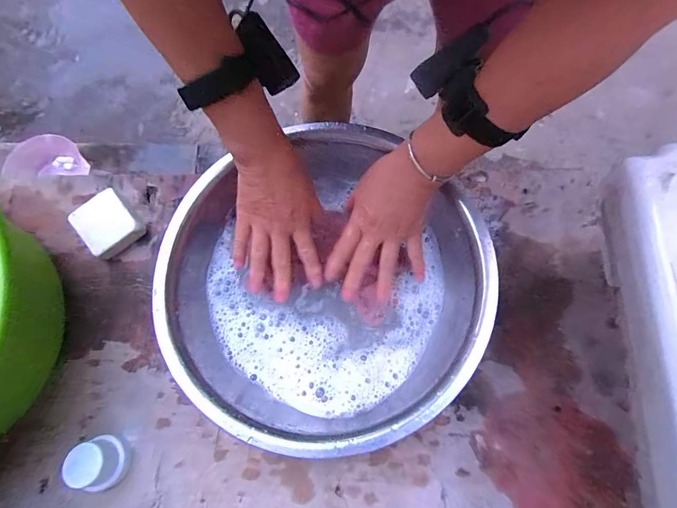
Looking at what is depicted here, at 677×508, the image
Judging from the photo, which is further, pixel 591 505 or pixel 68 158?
pixel 68 158

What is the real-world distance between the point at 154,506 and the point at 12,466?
0.595ft

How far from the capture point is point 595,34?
24.7 cm

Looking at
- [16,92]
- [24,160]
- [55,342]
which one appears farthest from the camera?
[16,92]

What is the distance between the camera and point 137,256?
21.45 inches

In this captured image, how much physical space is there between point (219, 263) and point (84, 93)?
1.061 m

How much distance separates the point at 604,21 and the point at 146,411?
590 mm

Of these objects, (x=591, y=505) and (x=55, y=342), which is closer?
(x=591, y=505)

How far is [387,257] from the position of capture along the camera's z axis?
0.440 m

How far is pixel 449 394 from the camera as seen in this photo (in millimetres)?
365

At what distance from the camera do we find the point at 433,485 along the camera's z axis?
0.427 metres

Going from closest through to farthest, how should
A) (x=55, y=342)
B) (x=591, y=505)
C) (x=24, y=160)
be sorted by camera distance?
(x=591, y=505) < (x=55, y=342) < (x=24, y=160)

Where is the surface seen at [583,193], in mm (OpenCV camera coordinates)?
(350, -87, 543)

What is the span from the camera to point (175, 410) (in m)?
0.486

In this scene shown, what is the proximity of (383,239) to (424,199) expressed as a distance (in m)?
0.064

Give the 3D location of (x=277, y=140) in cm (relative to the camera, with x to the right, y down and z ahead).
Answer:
(-6.2, -11.6, 39.2)

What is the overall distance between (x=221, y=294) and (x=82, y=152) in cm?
42.1

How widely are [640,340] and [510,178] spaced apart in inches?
12.85

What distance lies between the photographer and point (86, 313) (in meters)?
0.533

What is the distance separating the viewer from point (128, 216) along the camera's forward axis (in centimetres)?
53.5

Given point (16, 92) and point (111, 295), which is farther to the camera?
point (16, 92)

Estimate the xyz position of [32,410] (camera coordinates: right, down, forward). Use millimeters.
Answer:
(-384, 197, 489)

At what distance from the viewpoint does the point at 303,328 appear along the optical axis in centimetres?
47.3
